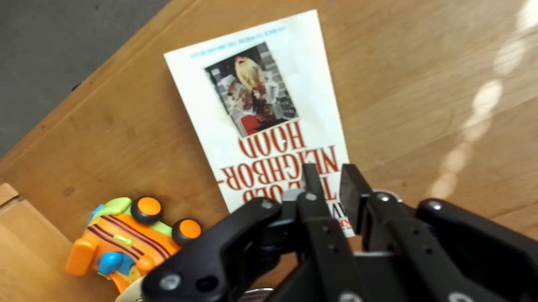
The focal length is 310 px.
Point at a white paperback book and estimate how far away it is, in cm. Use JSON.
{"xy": [251, 74], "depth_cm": 21.6}
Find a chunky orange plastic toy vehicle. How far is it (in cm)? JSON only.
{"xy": [127, 242], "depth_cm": 27.0}
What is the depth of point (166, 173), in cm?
28.7
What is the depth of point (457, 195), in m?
0.25
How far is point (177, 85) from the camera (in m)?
0.23
